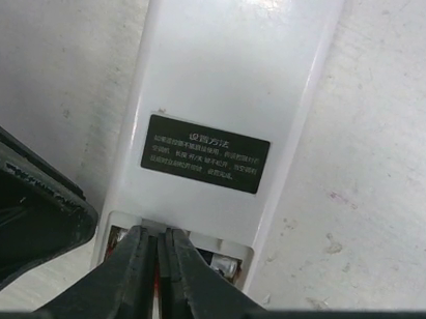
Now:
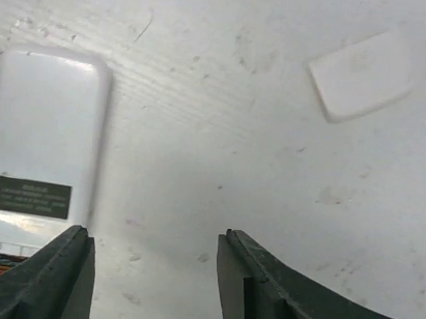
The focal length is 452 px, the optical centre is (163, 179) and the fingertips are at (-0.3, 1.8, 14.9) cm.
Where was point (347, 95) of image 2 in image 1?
out of view
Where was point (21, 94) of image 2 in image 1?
out of view
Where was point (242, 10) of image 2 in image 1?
out of view
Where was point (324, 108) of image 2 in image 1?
out of view
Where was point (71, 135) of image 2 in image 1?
[277, 54]
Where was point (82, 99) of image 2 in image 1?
out of view
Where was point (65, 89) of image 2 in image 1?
out of view
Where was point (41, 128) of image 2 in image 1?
[229, 40]
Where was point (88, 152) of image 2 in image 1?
[303, 88]
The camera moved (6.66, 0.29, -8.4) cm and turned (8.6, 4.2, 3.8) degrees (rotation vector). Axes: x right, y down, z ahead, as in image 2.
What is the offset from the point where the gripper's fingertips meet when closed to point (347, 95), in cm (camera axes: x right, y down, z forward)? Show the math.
Match in image 1: out of view, so can't triangulate
Estimated depth ≈ 23.6 cm
Right of the camera = (x - centre x) · depth / focal length = (347 - 163) · 23.6 / 452 = 9.6 cm
Down from the camera = (y - centre y) · depth / focal length = (95 - 179) · 23.6 / 452 = -4.4 cm
Offset = (right, down, depth) - fingertips = (9.6, -4.4, 23.6) - (-0.3, 1.8, 14.9) = (9.9, -6.2, 8.7) cm
Is that point where the fingertips would close? no
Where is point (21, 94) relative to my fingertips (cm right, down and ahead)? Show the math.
Match in image 1: out of view, so can't triangulate
Estimated depth ≈ 21.8 cm
Right of the camera = (x - centre x) · depth / focal length = (21 - 163) · 21.8 / 452 = -6.8 cm
Down from the camera = (y - centre y) · depth / focal length = (94 - 179) · 21.8 / 452 = -4.1 cm
Offset = (right, down, depth) - fingertips = (-6.8, -4.1, 21.8) - (-0.3, 1.8, 14.9) = (-6.5, -5.9, 6.9) cm
Is that point where the fingertips would close? no
